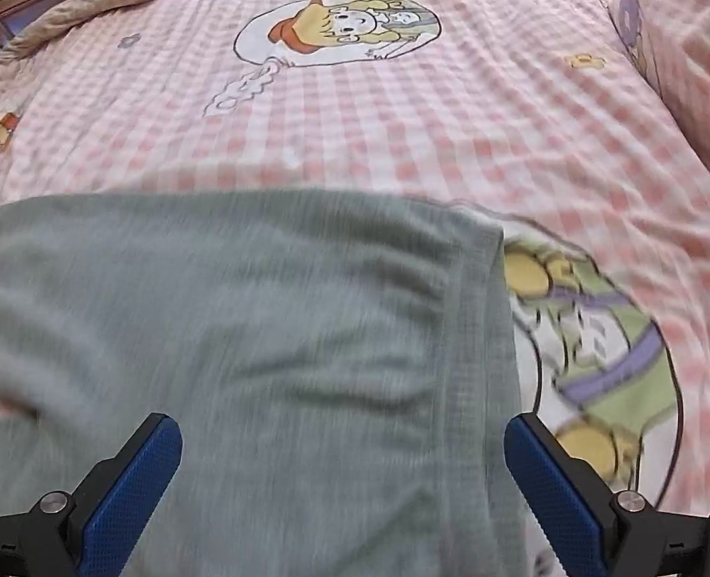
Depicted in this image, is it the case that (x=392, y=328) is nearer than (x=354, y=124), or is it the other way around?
(x=392, y=328)

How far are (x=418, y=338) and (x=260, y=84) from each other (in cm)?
39.9

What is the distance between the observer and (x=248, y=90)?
1.464ft

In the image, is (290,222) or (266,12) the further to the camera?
(266,12)

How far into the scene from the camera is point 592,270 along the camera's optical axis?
239mm

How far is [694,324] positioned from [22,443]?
17.01 inches

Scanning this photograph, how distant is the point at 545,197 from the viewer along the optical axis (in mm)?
280

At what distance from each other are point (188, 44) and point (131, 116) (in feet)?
0.83

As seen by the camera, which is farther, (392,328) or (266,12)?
(266,12)

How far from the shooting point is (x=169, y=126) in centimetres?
40.7

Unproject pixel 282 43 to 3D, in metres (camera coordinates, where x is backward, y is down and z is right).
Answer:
(-0.531, -0.375, -0.108)

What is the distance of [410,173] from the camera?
1.016ft

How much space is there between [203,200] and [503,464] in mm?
264

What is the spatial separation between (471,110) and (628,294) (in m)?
0.25

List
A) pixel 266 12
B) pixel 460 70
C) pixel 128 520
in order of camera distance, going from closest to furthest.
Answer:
1. pixel 128 520
2. pixel 460 70
3. pixel 266 12

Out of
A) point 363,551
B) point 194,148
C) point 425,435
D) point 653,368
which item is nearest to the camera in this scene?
point 363,551

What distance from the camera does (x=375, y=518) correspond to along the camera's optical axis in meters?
0.15

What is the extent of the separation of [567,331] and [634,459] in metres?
0.08

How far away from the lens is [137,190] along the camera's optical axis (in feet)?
1.03

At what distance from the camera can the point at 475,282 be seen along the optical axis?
215mm

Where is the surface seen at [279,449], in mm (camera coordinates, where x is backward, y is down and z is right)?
(-175, 74, -35)

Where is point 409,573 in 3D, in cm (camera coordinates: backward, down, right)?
(-13.2, 11.3, 2.2)

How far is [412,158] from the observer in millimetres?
321
